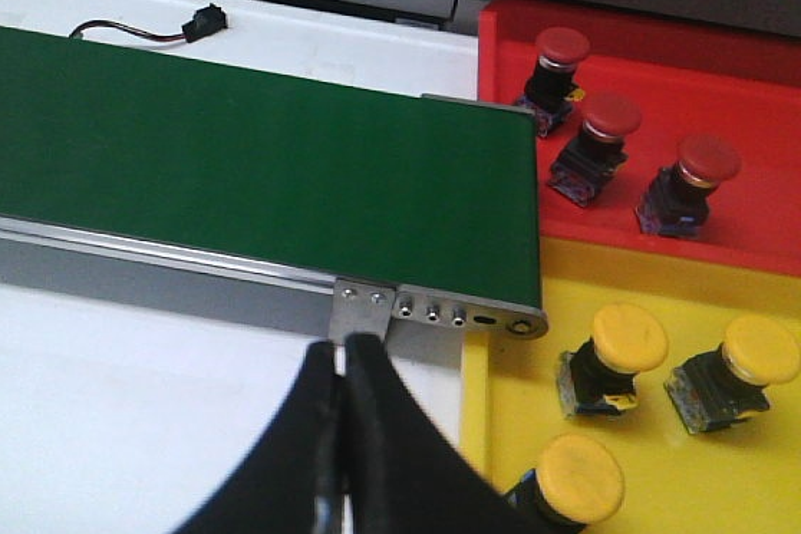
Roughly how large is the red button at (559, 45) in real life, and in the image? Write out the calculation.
Actual size: about 3.6 cm
Edge pixels: (536, 45), (589, 45)
Size in pixels = 589 - 536 = 53 px
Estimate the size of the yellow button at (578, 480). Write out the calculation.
Actual size: about 3.6 cm
Edge pixels: (552, 507), (608, 451)
Size in pixels = sqrt((608 - 552)^2 + (507 - 451)^2) = 79 px
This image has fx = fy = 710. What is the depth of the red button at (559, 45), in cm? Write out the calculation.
Depth = focal length * actual size / size in pixels = 710 * 3.6 / 53 = 48.2 cm
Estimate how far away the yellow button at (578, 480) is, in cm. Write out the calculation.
Depth = focal length * actual size / size in pixels = 710 * 3.6 / 79 = 32.4 cm
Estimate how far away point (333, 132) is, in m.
0.441
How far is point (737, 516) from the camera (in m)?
0.377
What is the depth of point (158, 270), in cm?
45.1
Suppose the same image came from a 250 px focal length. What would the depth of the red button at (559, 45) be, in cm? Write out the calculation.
Depth = focal length * actual size / size in pixels = 250 * 3.6 / 53 = 17.0 cm
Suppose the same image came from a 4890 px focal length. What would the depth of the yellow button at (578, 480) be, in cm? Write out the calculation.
Depth = focal length * actual size / size in pixels = 4890 * 3.6 / 79 = 222.8 cm
